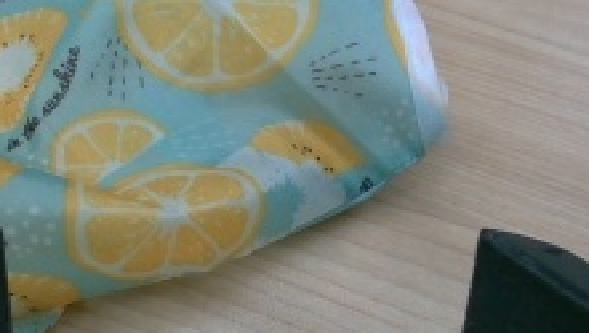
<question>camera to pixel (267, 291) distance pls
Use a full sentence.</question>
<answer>Relative to the camera, pixel (267, 291) sits at a depth of 15.9 cm.</answer>
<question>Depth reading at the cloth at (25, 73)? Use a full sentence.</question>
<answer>The cloth at (25, 73) has a depth from the camera of 17.2 cm.</answer>
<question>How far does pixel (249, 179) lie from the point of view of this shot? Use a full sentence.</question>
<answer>From the viewpoint of this photo, pixel (249, 179) is 15.0 cm away.</answer>
